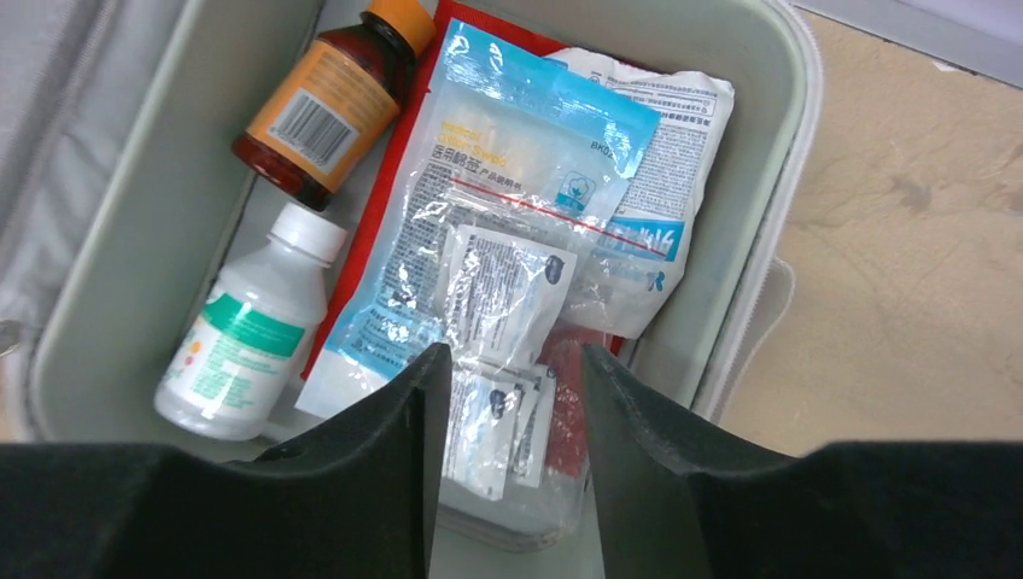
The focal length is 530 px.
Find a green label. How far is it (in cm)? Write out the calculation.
Pixel: (272, 337)
Endpoints: (206, 306), (296, 347)
Size in pixels = √((296 - 206)² + (347 - 306)²) = 99 px
True size ≈ 3.8 cm
Depth = focal length × true size / size in pixels = 530 × 3.8 / 99 = 20.3 cm
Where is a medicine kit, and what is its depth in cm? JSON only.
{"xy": [175, 211], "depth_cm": 21.0}
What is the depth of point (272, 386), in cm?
21.8
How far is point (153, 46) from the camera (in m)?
0.18
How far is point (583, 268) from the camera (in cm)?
22.1
